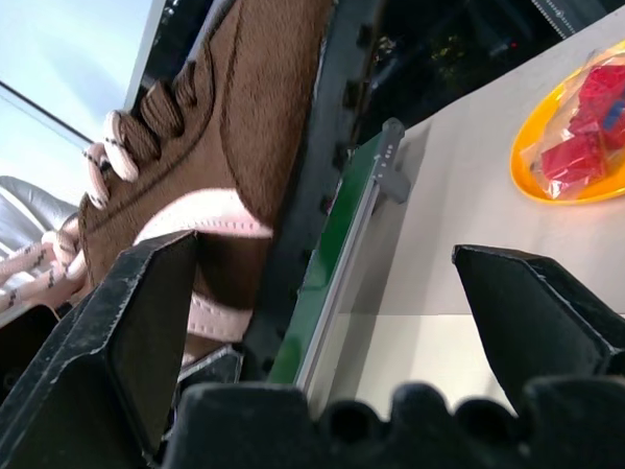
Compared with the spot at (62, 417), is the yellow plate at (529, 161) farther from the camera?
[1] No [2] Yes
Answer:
2
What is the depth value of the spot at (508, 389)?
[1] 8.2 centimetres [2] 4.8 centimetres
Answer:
1
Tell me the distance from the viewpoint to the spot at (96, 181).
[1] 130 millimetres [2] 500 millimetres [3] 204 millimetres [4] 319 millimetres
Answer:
1
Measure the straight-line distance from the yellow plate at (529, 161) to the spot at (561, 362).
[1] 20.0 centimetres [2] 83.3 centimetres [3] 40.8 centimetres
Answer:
3
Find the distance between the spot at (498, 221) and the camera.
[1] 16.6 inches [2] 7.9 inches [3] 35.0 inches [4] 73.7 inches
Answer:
1
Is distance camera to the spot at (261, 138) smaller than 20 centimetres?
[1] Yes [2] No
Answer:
1
